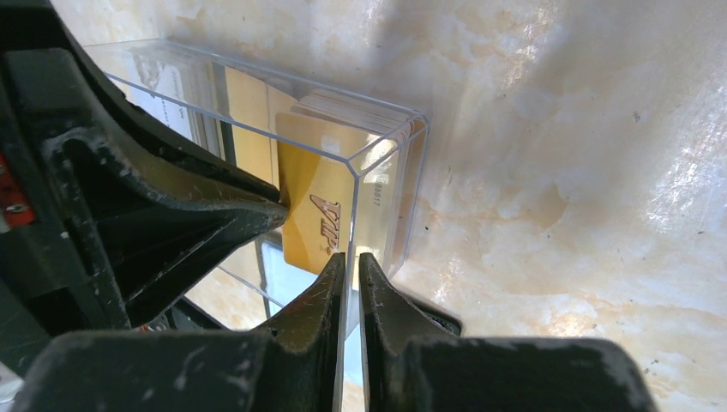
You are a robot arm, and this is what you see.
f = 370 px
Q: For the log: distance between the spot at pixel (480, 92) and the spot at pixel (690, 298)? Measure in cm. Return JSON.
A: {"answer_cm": 11.3}
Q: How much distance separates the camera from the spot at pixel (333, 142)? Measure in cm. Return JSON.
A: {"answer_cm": 15.2}
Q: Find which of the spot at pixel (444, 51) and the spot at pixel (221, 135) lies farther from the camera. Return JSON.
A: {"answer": "spot at pixel (221, 135)"}
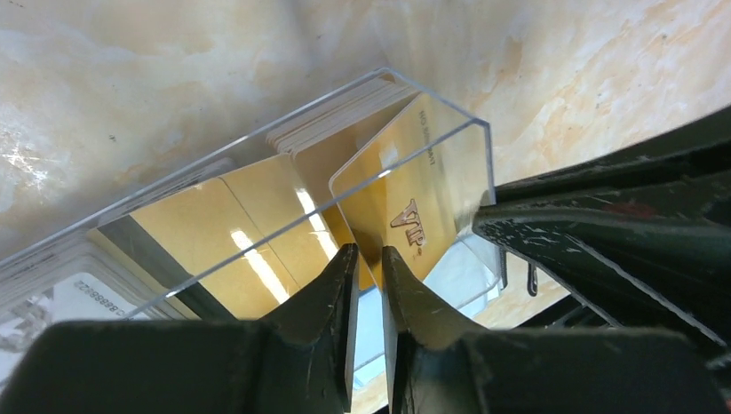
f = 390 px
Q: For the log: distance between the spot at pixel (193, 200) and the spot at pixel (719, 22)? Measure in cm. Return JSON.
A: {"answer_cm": 32.6}
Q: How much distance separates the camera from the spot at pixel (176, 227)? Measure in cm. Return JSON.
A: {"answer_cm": 14.8}
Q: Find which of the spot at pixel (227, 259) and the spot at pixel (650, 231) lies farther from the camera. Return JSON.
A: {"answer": "spot at pixel (227, 259)"}
